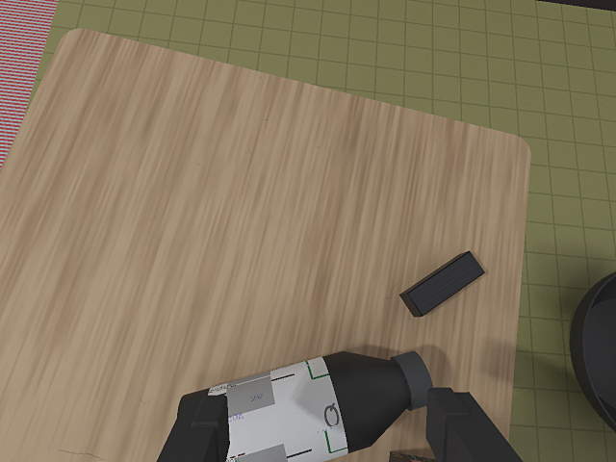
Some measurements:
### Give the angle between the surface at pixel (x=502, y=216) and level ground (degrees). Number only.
0

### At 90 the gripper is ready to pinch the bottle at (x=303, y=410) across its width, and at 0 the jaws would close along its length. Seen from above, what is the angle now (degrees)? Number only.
13

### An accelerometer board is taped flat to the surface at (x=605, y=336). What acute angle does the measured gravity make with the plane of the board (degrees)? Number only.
90

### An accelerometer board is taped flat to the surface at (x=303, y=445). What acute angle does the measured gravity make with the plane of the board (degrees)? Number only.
69

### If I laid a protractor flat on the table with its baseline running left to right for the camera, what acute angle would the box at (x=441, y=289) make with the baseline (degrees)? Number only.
32

